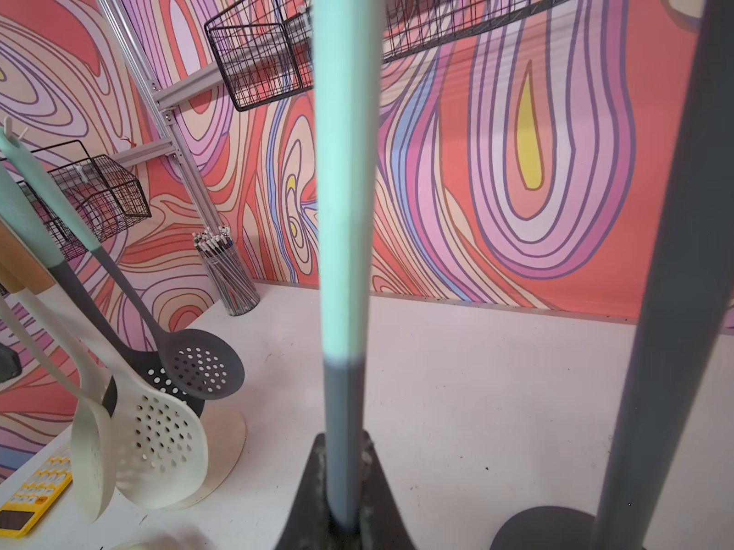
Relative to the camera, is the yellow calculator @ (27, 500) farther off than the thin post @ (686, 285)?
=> Yes.
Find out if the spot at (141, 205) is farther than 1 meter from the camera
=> No.
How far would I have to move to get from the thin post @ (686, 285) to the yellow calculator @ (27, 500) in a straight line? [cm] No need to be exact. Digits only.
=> 73
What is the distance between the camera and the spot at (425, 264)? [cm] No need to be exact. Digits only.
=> 61
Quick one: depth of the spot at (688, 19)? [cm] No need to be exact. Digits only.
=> 33
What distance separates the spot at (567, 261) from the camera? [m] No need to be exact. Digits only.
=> 0.49
